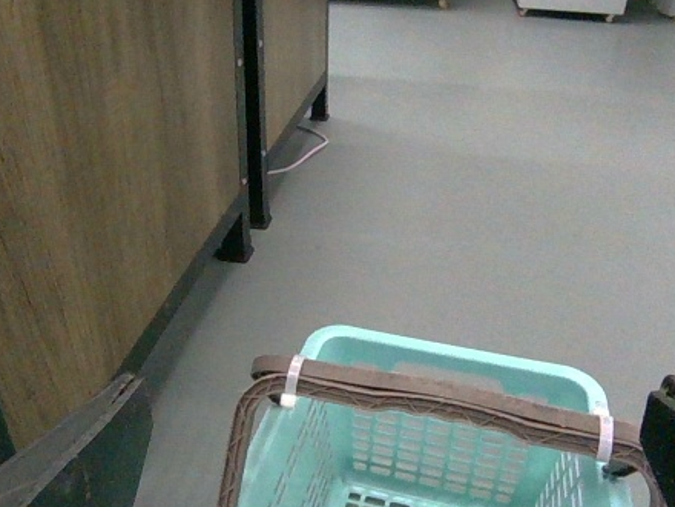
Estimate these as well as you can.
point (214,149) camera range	97.0 centimeters
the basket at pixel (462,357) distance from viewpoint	59.4 centimeters
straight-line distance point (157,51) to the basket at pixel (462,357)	49.2 centimeters
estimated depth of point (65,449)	7.7 centimeters
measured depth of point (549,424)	37.0 centimeters
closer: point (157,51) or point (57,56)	point (57,56)
